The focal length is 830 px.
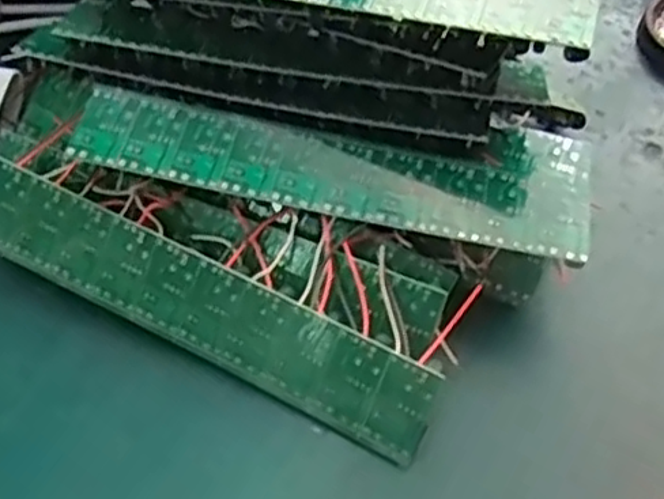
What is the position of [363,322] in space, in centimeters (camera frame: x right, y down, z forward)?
(1.2, 2.8, 31.7)

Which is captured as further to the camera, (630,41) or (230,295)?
(630,41)

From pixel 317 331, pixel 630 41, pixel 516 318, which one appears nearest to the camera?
pixel 317 331

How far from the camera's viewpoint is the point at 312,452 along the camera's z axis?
12.36 inches

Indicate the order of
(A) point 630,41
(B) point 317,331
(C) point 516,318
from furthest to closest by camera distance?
(A) point 630,41 > (C) point 516,318 > (B) point 317,331

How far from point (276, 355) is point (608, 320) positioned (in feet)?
0.456

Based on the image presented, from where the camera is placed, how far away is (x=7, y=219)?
346mm

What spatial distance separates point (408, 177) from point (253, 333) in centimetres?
8.6

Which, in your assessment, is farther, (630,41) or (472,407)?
(630,41)

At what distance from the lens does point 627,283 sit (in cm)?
35.5

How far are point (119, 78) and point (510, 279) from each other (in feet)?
0.608

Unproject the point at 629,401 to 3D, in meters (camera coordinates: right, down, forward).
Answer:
(0.116, 0.060, 0.329)

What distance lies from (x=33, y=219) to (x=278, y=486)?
0.148m

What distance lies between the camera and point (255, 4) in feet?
1.082

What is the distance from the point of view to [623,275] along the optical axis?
357mm

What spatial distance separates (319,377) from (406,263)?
0.186ft

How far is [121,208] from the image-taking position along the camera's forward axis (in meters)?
0.336

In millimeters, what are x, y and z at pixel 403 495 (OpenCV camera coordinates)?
(26, 90, 307)

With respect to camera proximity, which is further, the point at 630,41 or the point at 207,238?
the point at 630,41

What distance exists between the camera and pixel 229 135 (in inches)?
13.12

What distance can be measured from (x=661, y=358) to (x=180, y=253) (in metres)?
0.197

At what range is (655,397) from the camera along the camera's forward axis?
1.086ft

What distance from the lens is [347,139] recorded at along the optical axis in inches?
13.35
